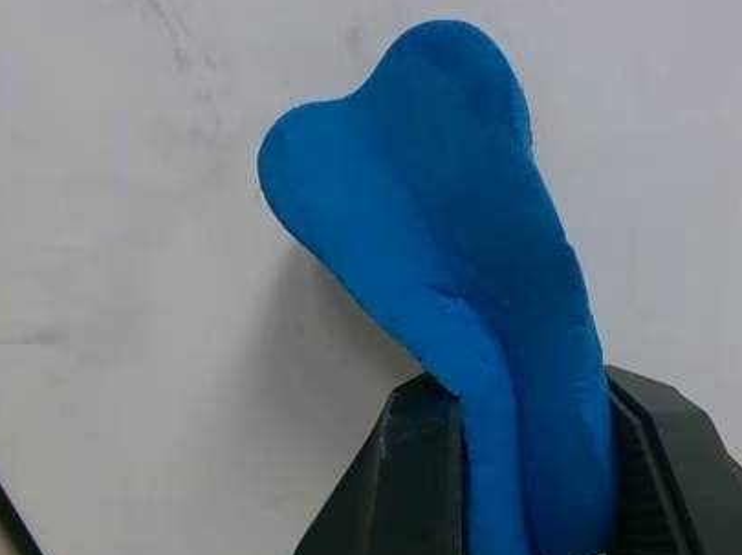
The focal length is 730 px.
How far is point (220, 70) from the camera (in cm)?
12.8
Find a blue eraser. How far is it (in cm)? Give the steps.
Position in the image: (407, 182)
Edge pixels: (362, 85), (608, 540)
Apparent size = √((608 − 362)² + (540 − 85)²) = 517 px
Actual size ≈ 7.0 cm
Distance = focal length × actual size ÷ apparent size = 730 × 7.0 ÷ 517 = 9.9 cm
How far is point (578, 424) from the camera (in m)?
0.082
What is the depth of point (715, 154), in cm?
11.5
